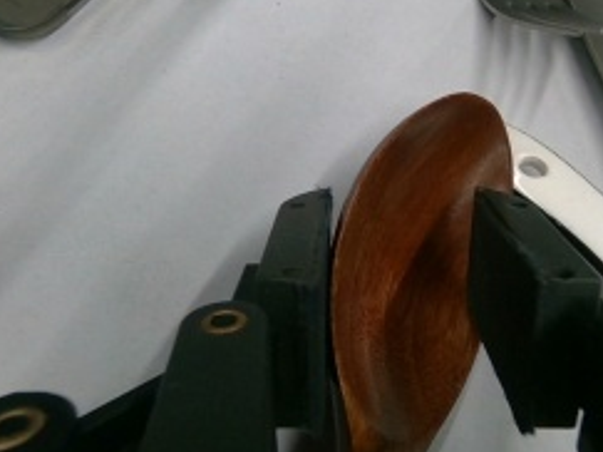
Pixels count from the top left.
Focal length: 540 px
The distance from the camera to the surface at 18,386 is 4.2in.
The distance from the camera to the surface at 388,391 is 3.3in.
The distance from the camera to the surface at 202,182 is 4.8in.
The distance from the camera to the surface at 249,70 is 5.4in.
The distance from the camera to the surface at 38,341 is 4.3in.
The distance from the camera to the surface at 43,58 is 5.3in.
